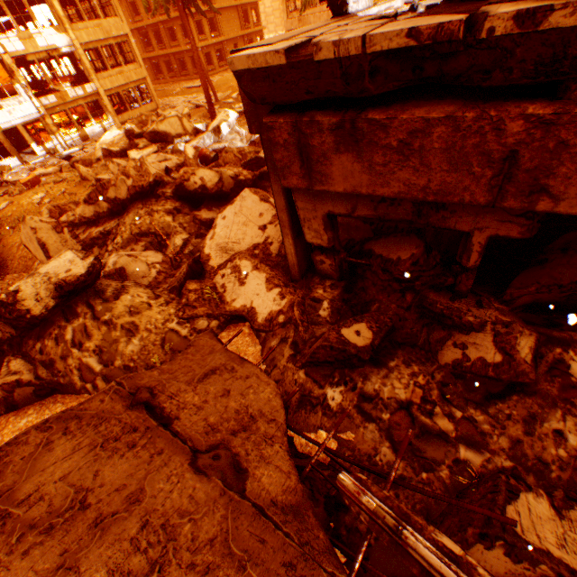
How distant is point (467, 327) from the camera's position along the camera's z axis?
121 inches

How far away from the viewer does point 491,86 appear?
5.42 ft

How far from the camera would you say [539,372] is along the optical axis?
106 inches

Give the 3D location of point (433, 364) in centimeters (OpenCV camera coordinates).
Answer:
(162, 85, 323)

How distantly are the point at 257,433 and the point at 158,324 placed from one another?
266 cm

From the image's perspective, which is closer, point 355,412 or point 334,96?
point 334,96

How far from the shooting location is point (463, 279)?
2971 millimetres

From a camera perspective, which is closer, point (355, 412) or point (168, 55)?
point (355, 412)

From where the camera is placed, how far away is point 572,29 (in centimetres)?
137

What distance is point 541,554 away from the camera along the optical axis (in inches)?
71.3

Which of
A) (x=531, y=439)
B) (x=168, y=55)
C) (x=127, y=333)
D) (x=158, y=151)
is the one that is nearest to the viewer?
(x=531, y=439)

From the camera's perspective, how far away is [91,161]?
1412 centimetres

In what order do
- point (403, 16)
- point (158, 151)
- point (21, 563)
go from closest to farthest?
point (21, 563) → point (403, 16) → point (158, 151)

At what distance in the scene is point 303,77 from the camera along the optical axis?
6.86 feet

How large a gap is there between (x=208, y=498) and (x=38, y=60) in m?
30.3

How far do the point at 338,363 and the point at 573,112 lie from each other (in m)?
2.61

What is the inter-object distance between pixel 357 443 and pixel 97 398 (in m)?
2.42

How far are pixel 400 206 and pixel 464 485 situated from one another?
8.00 feet

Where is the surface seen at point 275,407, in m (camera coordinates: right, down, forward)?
(-0.11, 1.02, 2.46)

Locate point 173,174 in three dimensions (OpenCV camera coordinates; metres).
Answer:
(-3.00, -2.98, 7.54)

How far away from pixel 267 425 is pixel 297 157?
2.30 metres

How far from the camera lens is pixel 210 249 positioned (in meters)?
5.29

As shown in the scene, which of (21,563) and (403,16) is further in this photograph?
(403,16)
